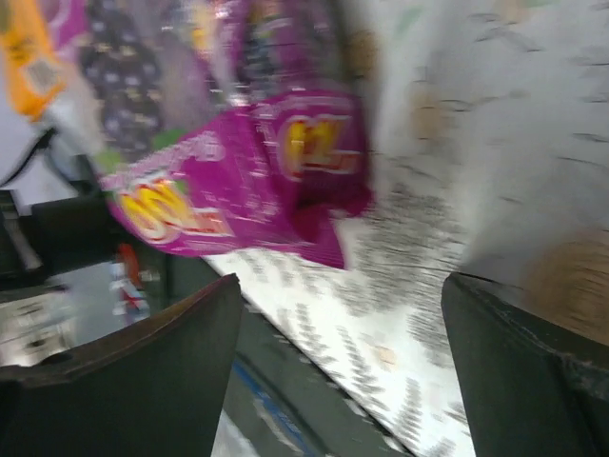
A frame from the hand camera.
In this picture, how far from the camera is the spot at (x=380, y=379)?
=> Roughly 18.7 cm
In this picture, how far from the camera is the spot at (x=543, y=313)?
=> Roughly 12.3 cm
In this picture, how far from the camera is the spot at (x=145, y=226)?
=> Roughly 18.3 cm
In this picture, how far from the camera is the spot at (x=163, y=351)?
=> Roughly 8.8 cm
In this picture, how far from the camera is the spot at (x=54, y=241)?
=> Roughly 34.5 cm
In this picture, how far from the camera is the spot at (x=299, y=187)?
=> Roughly 13.8 cm
